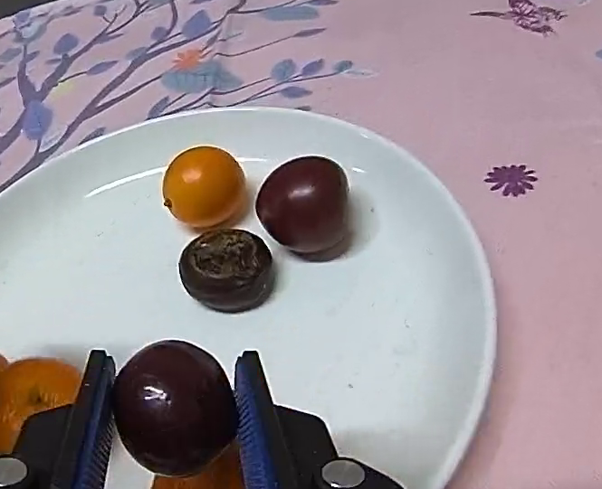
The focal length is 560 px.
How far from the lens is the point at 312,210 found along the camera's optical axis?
222mm

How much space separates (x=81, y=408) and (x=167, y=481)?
68 mm

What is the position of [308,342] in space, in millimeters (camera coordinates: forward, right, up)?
(213, 3, -37)

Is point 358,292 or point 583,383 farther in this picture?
point 358,292

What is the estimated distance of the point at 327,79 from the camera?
0.349 meters

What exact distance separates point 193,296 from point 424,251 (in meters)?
0.096

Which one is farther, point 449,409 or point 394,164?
point 394,164

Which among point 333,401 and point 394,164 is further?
point 394,164

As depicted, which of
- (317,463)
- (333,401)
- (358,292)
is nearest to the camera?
(317,463)

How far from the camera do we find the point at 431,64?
34.2cm

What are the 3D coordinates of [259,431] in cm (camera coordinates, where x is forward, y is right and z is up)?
(9.5, -0.6, -3.3)

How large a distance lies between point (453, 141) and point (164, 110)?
19.2 cm

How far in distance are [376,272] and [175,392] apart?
0.137 metres

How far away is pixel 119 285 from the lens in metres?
0.248

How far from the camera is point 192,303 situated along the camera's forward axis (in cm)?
23.5

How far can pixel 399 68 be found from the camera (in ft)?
1.134

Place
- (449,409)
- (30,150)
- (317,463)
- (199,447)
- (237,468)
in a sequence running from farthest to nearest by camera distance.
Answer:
1. (30,150)
2. (449,409)
3. (237,468)
4. (199,447)
5. (317,463)

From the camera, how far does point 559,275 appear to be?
8.40 inches

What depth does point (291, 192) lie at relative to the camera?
22.4cm

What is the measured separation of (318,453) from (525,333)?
0.137m

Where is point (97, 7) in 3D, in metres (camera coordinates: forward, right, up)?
(0.518, -0.205, 0.251)

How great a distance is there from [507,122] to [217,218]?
166mm

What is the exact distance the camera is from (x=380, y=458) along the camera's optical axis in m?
0.172
